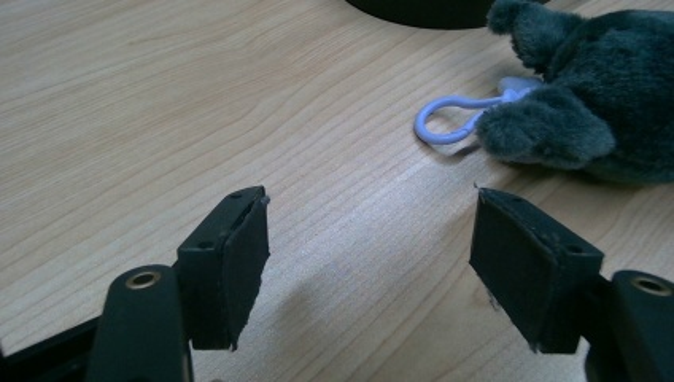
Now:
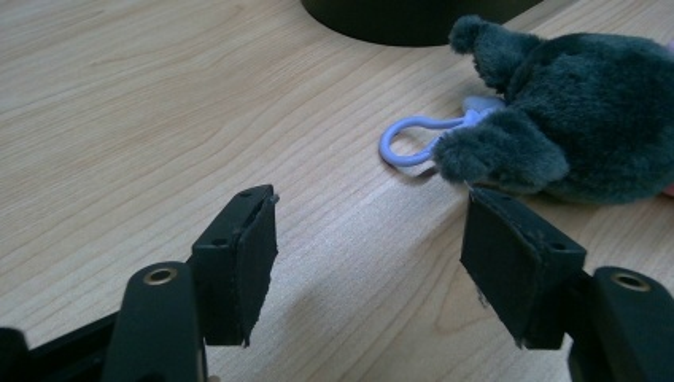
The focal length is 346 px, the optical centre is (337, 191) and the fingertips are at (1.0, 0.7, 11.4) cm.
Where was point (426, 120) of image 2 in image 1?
[462, 99]
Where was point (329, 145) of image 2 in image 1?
[364, 123]
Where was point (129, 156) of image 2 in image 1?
[168, 131]
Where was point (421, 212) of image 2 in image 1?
[457, 189]
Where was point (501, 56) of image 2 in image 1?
[542, 35]
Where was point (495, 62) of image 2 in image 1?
[535, 41]
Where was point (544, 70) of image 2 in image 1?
[591, 46]
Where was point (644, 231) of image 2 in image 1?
out of view
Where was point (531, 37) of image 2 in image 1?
[574, 16]
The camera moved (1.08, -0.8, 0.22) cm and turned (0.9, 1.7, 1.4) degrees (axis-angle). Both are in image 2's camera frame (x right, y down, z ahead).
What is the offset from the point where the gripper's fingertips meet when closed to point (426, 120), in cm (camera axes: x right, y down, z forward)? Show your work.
Same point in image 1: (462, 99)
Lens distortion: small
Without the rotation = (462, 99) rotated by (-0.9, -1.7, -1.4) degrees = (448, 103)
Disparity in x = 448 - 426 = 22 px
Pixels from centre = 448 - 337 = 111 px
Depth = (focal length * move right - pixels from centre * move ahead) / disparity = (346 * 1.08 - 111 * 0.22) / 22 = (373.68 - 24.42) / 22 = 349.26 / 22 = 15.9 cm
Right of the camera = (x - centre x) * depth / focal length = (426 - 337) * 15.9 / 346 = 4.1 cm
Down from the camera = (y - centre y) * depth / focal length = (120 - 191) * 15.9 / 346 = -3.3 cm
From the fingertips = (right, down, depth) - fingertips = (4.1, -3.3, 15.9) - (1.0, 0.7, 11.4) = (3.1, -4.0, 4.5) cm
Between the fingers? no
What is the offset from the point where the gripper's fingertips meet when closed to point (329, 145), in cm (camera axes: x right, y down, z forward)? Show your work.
Same point in image 1: (364, 123)
Lens distortion: small
Without the rotation = (364, 123) rotated by (-0.9, -1.7, -1.4) degrees = (352, 128)
Disparity in x = 352 - 329 = 23 px
Pixels from centre = 352 - 337 = 15 px
Depth = (focal length * move right - pixels from centre * move ahead) / disparity = (346 * 1.08 - 15 * 0.22) / 23 = (373.68 - 3.3) / 23 = 370.38 / 23 = 16.1 cm
Right of the camera = (x - centre x) * depth / focal length = (329 - 337) * 16.1 / 346 = -0.4 cm
Down from the camera = (y - centre y) * depth / focal length = (145 - 191) * 16.1 / 346 = -2.1 cm
From the fingertips = (right, down, depth) - fingertips = (-0.4, -2.1, 16.1) - (1.0, 0.7, 11.4) = (-1.4, -2.8, 4.7) cm
Between the fingers? no
